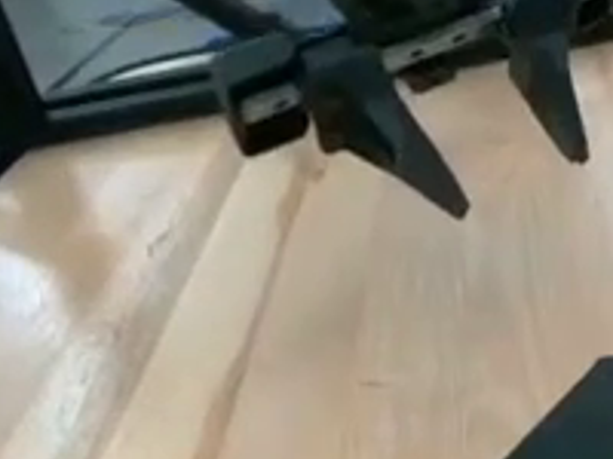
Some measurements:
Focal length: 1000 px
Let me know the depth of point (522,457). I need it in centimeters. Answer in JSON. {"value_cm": 7.6}
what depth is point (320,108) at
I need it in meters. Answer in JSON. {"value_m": 0.399}
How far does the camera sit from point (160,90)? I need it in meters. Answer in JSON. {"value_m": 0.797}
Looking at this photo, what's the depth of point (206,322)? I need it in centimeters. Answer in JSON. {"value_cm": 49.2}
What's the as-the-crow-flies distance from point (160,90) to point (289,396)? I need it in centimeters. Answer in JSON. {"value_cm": 43.1}
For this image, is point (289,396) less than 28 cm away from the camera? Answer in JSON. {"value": false}
